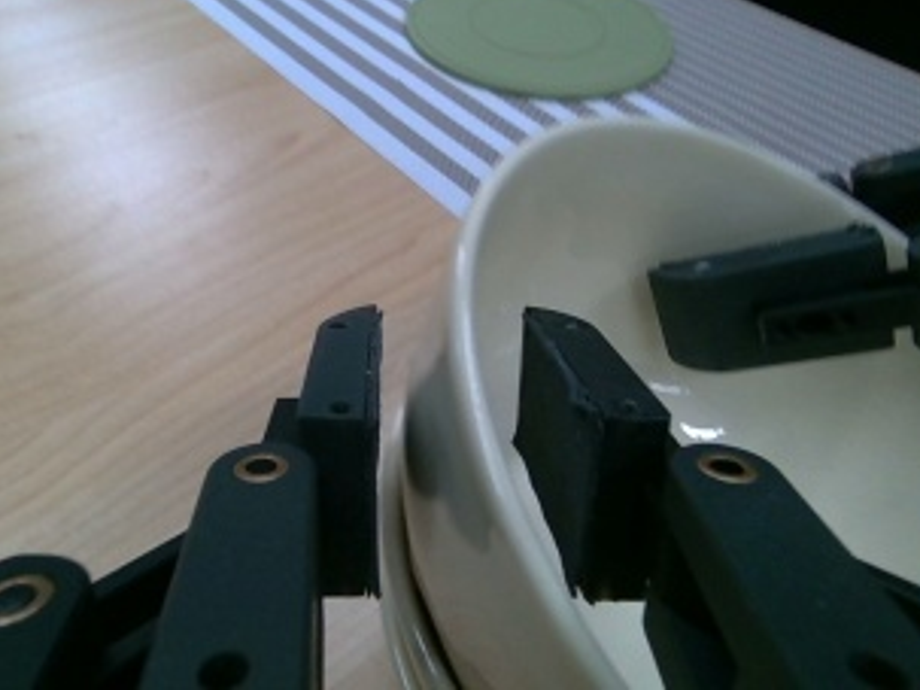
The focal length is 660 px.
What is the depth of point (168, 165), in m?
0.31
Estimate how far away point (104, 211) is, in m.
0.28
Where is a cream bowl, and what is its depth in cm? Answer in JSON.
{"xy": [897, 427], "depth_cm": 13.4}
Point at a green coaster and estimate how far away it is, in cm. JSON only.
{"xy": [545, 34], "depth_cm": 39.1}
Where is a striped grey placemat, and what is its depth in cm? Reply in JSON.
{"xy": [766, 83], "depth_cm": 37.1}
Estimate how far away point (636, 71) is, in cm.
36.7
